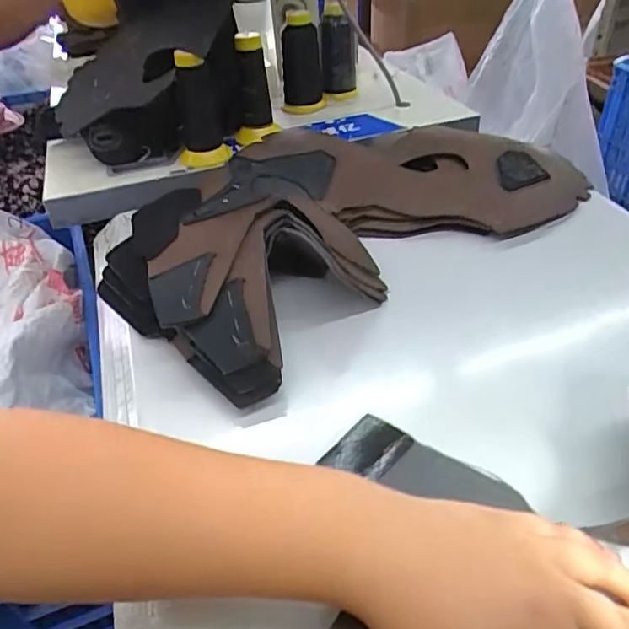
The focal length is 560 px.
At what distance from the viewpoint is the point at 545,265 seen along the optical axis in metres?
0.517

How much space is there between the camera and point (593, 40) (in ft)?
6.366

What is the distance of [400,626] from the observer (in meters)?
0.230

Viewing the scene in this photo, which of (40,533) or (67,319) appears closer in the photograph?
(40,533)

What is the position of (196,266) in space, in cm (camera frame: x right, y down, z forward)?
(-9.2, -3.7, 43.8)

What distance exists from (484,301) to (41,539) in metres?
0.400

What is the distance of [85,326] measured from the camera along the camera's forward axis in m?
0.713

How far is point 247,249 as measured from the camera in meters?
0.445

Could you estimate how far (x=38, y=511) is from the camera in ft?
0.803

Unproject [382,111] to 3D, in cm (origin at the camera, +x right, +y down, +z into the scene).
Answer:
(9.2, -27.5, 76.4)

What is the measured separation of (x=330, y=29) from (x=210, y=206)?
0.426 meters

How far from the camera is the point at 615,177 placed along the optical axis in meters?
1.211

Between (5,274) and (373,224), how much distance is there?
19.65 inches

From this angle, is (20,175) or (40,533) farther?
(20,175)

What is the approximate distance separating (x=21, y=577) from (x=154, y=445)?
7.8 cm

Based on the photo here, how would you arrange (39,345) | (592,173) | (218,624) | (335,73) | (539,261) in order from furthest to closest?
(592,173), (335,73), (39,345), (539,261), (218,624)

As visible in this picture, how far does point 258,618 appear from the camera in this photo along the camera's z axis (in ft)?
0.955

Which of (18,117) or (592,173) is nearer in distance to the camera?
(592,173)

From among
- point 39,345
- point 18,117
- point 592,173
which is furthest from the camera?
point 18,117

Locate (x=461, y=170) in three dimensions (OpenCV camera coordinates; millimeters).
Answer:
(152, -148, 581)

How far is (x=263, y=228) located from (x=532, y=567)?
31.4cm

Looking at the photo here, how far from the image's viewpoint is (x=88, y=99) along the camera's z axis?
2.131 ft

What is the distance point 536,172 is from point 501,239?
118mm
